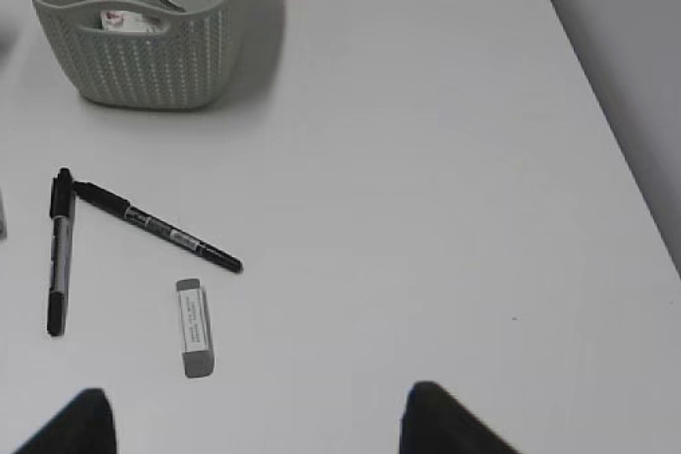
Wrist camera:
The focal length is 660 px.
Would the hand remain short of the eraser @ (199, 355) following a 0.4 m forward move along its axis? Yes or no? No.
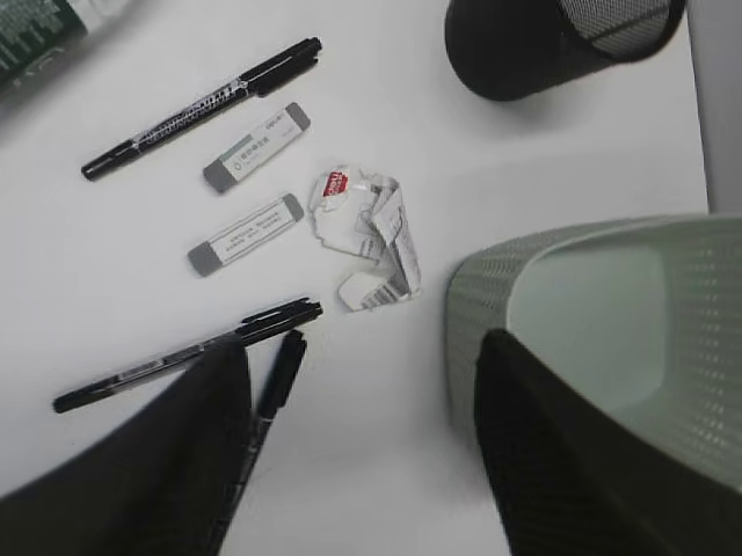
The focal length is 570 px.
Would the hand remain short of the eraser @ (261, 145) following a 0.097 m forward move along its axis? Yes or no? Yes.
